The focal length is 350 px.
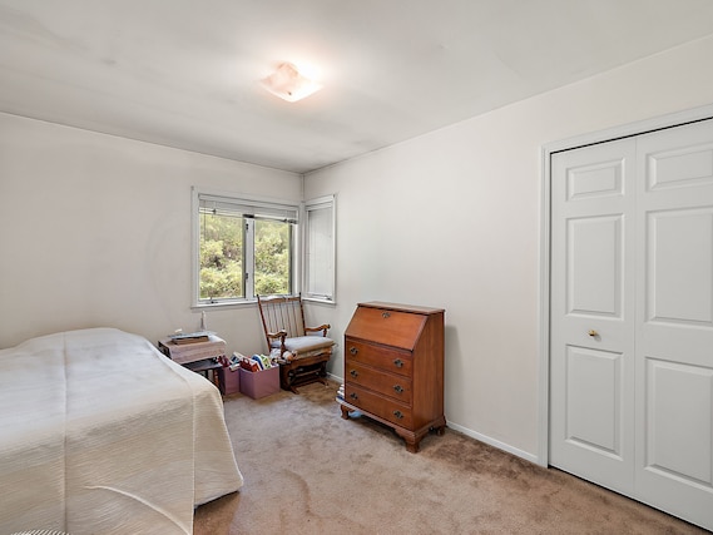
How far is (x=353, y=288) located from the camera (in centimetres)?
395

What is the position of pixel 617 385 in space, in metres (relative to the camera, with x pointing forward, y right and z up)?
(2.07, 1.59, -0.72)

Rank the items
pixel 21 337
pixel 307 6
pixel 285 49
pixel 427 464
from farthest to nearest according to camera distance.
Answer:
pixel 21 337, pixel 427 464, pixel 285 49, pixel 307 6

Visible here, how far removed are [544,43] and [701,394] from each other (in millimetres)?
2031

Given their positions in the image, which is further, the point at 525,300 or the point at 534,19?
the point at 525,300

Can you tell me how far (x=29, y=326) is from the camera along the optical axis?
299cm

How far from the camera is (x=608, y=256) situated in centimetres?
210

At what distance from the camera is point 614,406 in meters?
2.08

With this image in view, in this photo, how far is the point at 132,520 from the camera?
5.43 feet

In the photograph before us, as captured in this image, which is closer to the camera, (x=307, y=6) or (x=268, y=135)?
(x=307, y=6)

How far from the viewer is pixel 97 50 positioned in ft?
6.55

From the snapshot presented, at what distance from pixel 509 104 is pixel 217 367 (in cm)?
345

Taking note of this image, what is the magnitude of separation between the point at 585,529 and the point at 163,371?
8.32 ft

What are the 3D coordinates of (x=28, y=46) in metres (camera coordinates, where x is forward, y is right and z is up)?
(1.97, -1.77, 1.19)

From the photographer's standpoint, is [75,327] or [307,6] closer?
[307,6]

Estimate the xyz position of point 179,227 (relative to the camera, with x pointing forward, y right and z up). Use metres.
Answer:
(3.69, -1.81, 0.41)

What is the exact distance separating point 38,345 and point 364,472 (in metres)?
2.57

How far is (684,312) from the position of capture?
6.02 feet

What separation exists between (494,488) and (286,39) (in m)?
2.84

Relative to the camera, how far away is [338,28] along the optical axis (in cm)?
174

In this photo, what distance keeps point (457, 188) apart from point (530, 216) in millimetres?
658

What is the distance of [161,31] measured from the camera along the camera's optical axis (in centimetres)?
182

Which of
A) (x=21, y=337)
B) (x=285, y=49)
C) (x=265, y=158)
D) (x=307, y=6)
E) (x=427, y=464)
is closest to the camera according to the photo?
(x=307, y=6)
